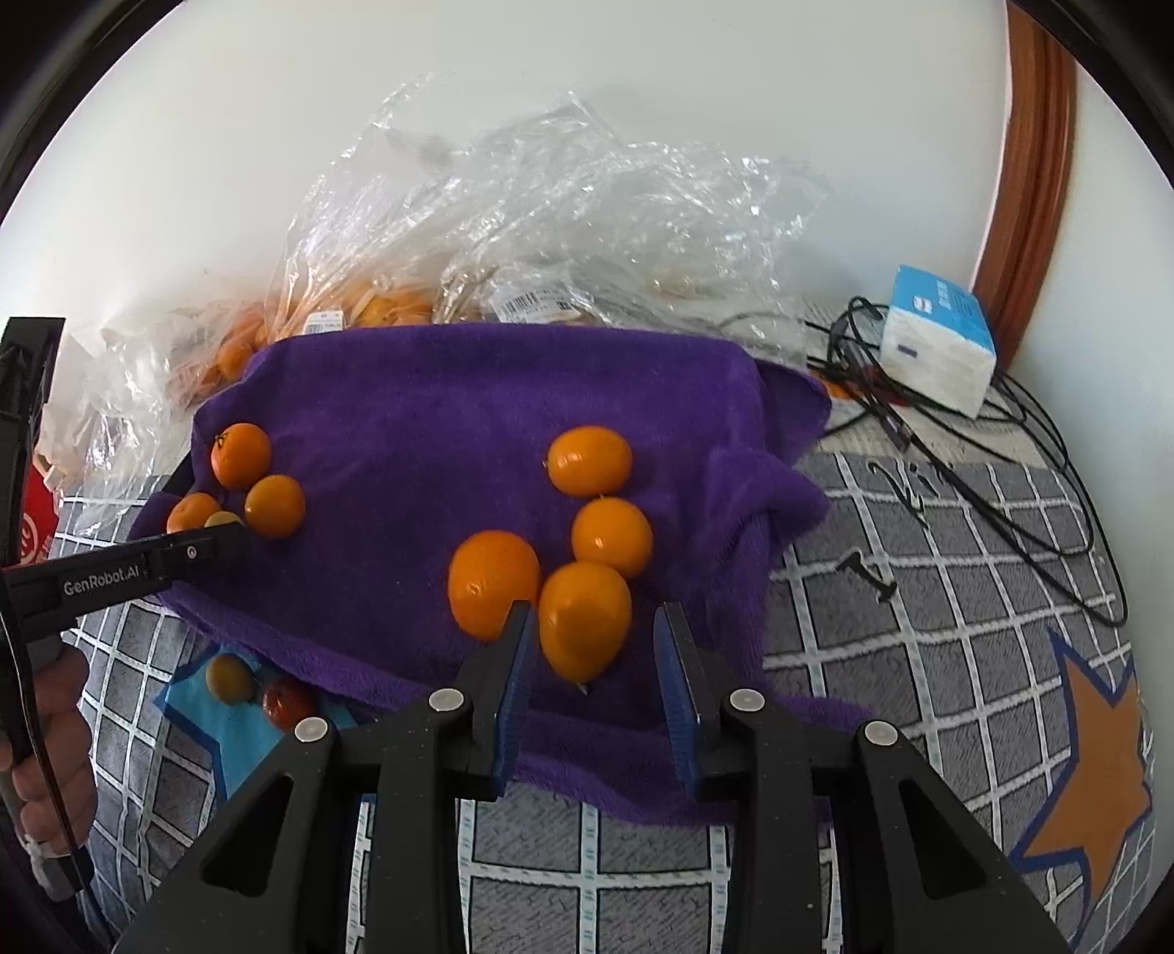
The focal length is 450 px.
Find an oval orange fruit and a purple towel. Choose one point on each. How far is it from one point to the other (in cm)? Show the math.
Oval orange fruit: at (495, 564), depth ≈ 14.7 cm
Purple towel: at (413, 439), depth ≈ 23.7 cm
Gap across the image ≈ 8.8 cm
Depth gap = 23.7 − 14.7 = 9.0 cm
Straight-line distance = √(gap across the image² + depth gap²) = √(8.8² + 9.0²) = 12.6 cm
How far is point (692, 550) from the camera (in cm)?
18.3
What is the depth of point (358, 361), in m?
0.265
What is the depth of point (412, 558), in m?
0.187
